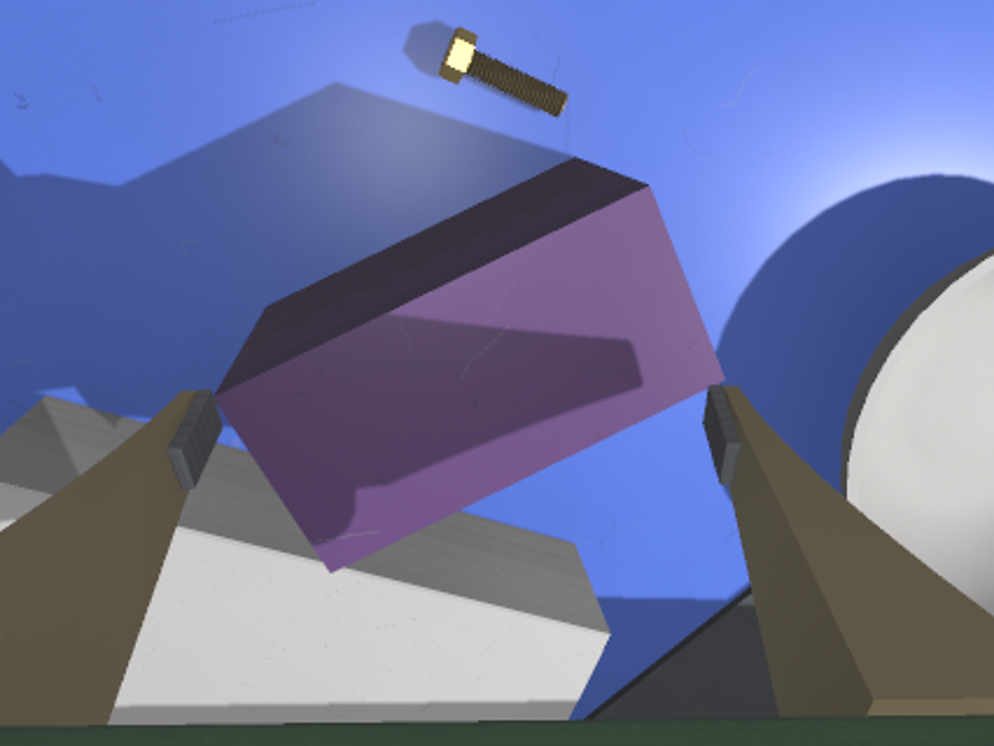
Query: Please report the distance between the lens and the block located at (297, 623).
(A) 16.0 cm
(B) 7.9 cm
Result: A
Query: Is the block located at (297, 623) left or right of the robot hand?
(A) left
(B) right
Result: A
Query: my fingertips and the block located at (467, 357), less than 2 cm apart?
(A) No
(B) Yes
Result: B
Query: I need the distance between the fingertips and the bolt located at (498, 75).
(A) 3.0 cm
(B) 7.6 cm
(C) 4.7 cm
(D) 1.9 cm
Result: B
